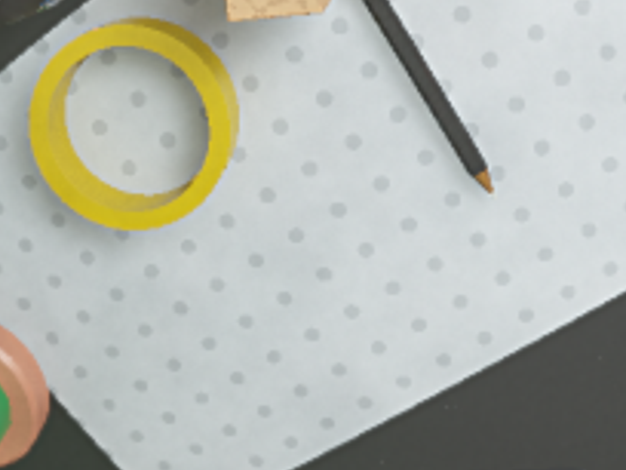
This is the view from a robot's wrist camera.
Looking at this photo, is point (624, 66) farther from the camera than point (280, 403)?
no
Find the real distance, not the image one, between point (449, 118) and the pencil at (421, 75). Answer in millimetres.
about 23 millimetres
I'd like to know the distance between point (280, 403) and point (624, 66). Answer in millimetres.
about 243 millimetres
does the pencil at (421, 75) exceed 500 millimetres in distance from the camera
no
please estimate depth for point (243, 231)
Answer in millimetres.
about 419 millimetres
